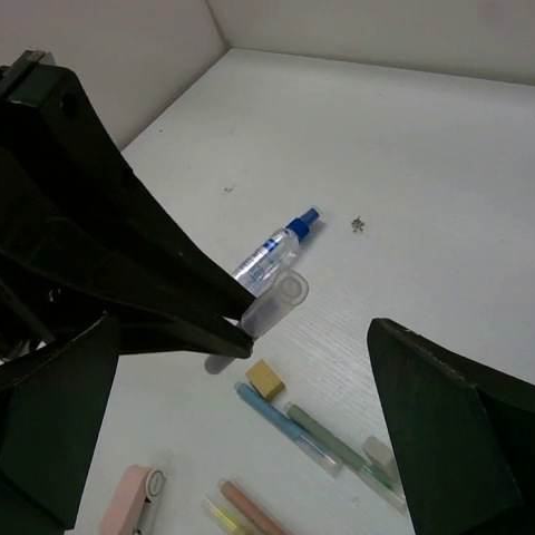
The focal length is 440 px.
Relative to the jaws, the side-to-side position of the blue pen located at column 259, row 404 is 1.5 cm right.
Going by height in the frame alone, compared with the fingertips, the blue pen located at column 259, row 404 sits lower.
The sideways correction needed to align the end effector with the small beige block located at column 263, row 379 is 1.9 cm right.
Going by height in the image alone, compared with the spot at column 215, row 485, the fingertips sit higher.
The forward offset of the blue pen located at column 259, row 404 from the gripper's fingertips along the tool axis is 8.3 cm.
